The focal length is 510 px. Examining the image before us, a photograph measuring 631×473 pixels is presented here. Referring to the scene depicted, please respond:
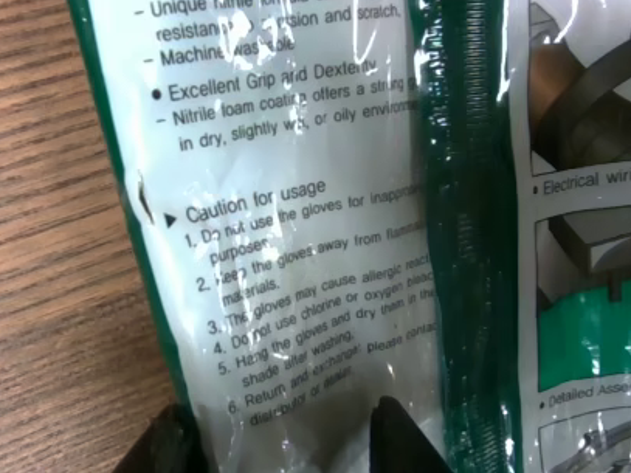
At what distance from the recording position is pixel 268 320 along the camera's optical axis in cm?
8.0

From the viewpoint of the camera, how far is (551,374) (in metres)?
0.109

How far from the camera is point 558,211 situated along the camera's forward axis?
0.335 ft

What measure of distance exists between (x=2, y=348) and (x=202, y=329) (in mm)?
39

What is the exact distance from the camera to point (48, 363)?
8.8cm

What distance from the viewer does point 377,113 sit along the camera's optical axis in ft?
0.275

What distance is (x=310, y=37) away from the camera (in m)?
0.077

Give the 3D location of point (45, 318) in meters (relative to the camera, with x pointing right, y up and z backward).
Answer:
(-0.048, -0.015, -0.086)

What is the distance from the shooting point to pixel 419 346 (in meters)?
0.095

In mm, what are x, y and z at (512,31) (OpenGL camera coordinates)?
(35, 37, -93)

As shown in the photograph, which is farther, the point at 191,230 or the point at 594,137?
the point at 594,137

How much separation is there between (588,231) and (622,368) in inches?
1.31

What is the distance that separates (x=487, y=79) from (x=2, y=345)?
0.098 m

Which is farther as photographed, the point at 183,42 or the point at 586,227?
the point at 586,227

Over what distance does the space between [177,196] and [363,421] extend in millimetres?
53

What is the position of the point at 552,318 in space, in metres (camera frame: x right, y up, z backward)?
(0.050, -0.017, -0.107)

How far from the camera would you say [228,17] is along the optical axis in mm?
70

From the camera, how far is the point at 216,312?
0.076 meters

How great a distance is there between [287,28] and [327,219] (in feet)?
0.097

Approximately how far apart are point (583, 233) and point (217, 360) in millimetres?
77
